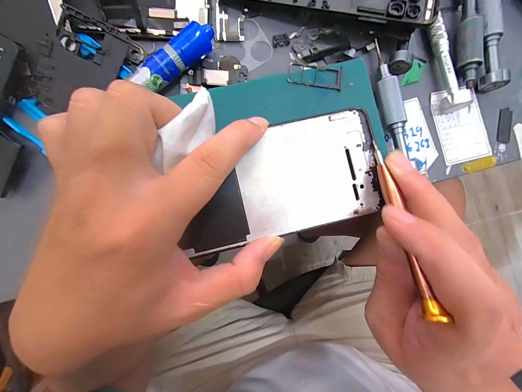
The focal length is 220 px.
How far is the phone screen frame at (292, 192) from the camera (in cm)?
15.0
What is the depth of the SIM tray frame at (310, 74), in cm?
15.9
